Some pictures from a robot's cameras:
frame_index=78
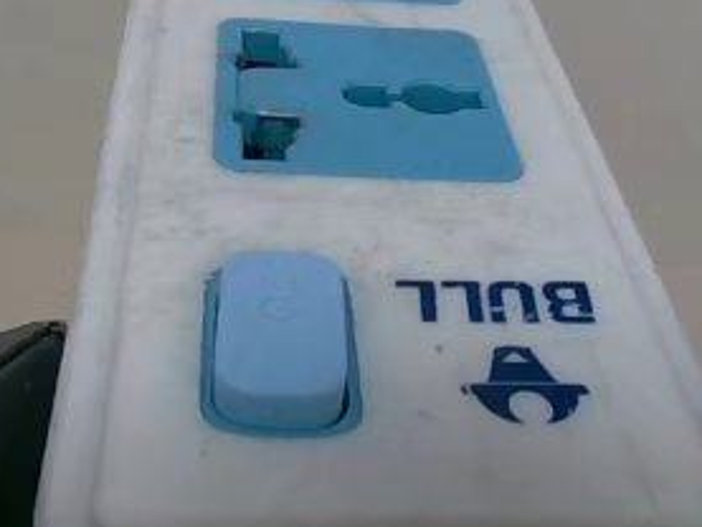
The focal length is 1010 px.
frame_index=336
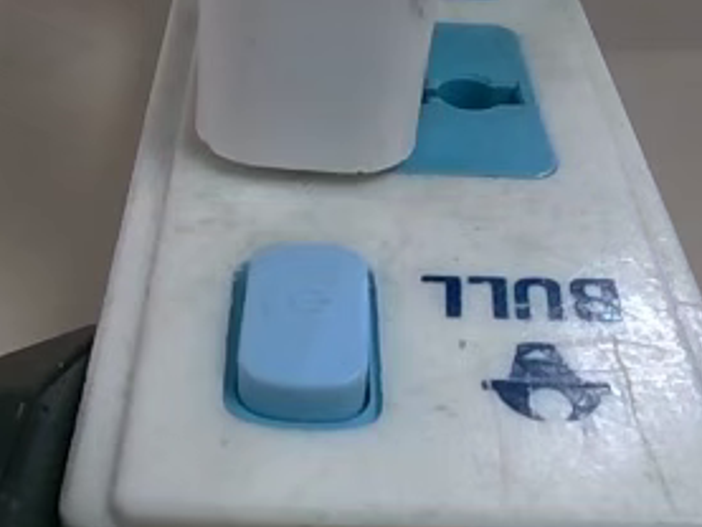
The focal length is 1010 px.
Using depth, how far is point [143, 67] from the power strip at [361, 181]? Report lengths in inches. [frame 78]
1.2 inches
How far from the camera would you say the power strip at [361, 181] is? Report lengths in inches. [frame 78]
4.0 inches
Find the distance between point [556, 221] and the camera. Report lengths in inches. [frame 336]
4.0 inches
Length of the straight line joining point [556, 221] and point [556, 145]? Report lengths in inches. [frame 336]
0.5 inches
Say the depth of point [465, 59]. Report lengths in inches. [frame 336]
4.8 inches
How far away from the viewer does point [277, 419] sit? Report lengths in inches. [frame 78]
2.9 inches
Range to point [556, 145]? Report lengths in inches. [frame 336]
4.4 inches
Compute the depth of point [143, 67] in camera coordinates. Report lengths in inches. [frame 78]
4.5 inches
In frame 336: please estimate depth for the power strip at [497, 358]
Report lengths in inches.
3.4 inches
